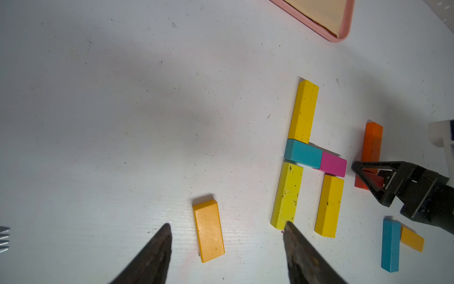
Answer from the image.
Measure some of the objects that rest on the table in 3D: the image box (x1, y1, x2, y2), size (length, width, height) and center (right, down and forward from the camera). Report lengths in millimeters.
1. teal block: [284, 139, 323, 169], [60, 29, 15], [117, 18, 247] mm

